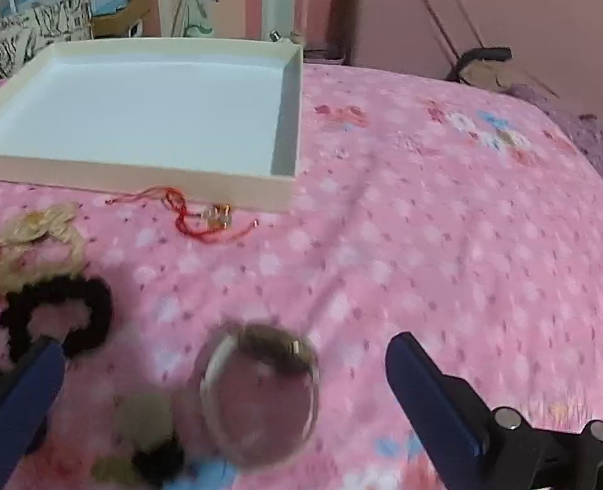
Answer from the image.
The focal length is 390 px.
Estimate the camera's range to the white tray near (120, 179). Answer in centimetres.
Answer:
Close to 26.4 centimetres.
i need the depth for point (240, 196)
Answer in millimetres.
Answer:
Roughly 275 millimetres from the viewpoint.
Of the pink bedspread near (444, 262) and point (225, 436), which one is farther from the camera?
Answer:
It's the pink bedspread near (444, 262).
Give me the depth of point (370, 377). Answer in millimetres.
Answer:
The camera is 212 millimetres from point (370, 377).
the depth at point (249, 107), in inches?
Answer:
14.6 inches or so.
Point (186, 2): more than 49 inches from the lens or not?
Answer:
No
